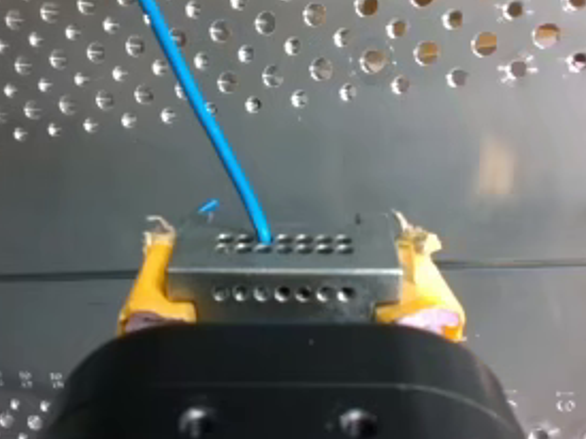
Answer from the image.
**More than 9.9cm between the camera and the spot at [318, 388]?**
No

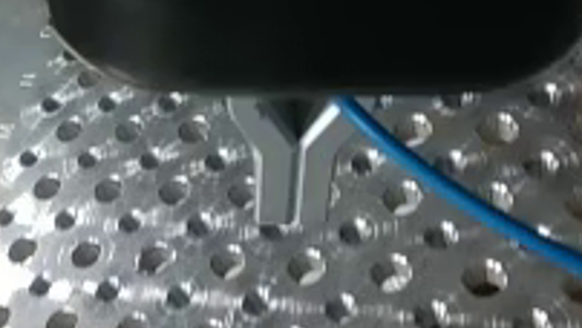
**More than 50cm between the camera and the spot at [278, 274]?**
No

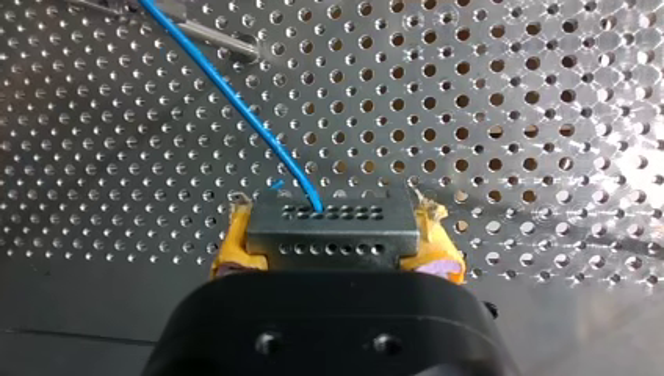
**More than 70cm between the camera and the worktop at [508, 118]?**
No

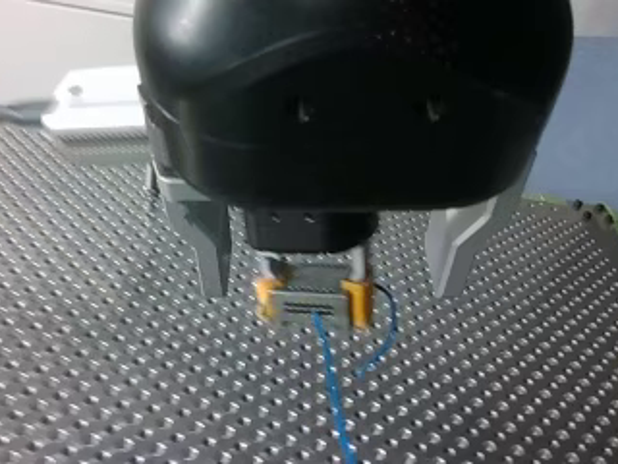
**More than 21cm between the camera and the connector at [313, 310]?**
Yes

